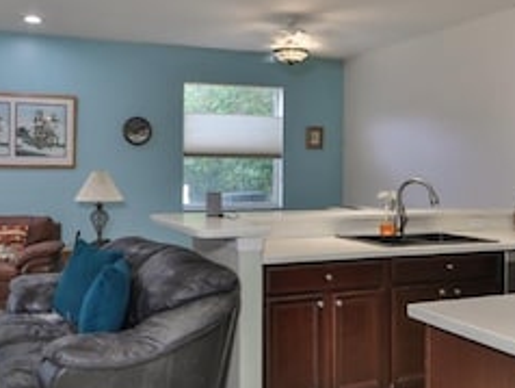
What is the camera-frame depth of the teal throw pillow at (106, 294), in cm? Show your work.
Opposite edges: (116, 256), (97, 333)
True size across the line of sight ≈ 39.6 cm
Apparent size = sqrt((116 - 97)^2 + (333 - 256)^2) = 79 px
Focal length ≈ 590 px
Distance = focal length * true size / apparent size = 590 * 39.6 / 79 = 295.7 cm
